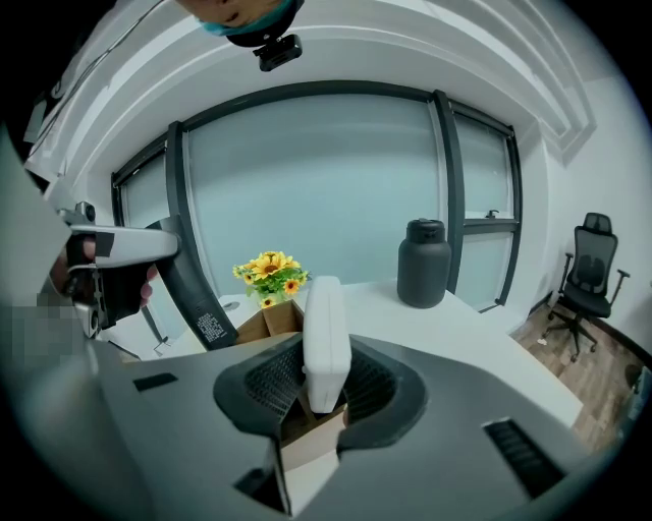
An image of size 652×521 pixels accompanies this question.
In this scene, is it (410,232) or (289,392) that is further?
(410,232)

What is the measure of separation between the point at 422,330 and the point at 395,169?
82.5cm

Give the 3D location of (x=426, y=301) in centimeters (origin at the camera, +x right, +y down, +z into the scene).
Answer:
(25.4, 10.9, 33.2)

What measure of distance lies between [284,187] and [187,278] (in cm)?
77.2

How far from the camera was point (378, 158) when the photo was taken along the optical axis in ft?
2.407

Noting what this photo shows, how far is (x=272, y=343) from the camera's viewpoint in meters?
0.084

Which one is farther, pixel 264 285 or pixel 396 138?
pixel 396 138

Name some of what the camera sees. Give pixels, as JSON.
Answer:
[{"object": "office chair", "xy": [586, 270]}]

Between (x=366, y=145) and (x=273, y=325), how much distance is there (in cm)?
92.4

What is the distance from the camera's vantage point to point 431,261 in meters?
0.306

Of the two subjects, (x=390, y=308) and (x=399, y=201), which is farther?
(x=399, y=201)

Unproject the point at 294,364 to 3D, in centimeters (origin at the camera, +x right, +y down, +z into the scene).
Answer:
(-1.7, 6.5, 8.2)

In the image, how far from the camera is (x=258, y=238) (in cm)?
84.3

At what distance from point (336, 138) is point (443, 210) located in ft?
2.490

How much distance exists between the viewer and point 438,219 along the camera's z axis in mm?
825

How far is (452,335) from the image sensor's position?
0.245 meters

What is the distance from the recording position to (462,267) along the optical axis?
2.886ft

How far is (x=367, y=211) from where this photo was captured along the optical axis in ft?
2.662
